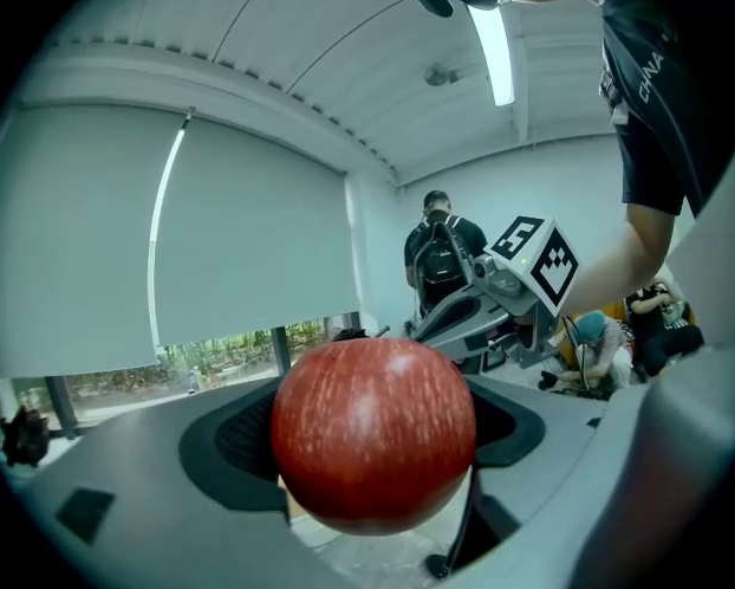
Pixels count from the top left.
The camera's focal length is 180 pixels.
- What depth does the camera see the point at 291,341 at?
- 161.9 cm
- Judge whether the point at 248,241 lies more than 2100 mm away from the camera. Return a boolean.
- false
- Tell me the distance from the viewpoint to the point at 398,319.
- 240.6 cm
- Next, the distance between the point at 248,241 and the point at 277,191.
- 58.5 cm
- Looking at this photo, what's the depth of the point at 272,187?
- 137.5 cm
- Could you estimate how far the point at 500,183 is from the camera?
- 195.2 cm
